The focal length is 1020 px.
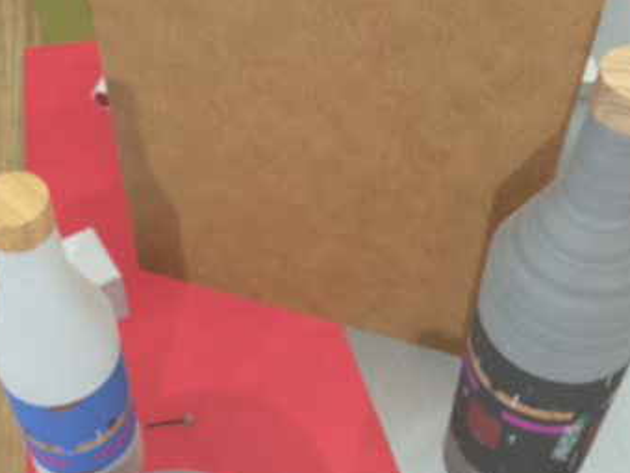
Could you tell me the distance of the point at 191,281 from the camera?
0.669 meters

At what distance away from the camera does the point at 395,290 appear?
60.8 cm

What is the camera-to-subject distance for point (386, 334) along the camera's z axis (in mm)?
647

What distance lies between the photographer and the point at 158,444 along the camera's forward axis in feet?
1.975

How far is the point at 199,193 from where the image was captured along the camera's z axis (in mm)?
595

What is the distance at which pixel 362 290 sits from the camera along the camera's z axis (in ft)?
2.029

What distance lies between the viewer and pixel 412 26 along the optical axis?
453 mm

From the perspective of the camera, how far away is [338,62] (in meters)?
0.483

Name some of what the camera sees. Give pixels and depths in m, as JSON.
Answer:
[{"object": "bottle", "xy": [564, 303], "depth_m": 0.425}]
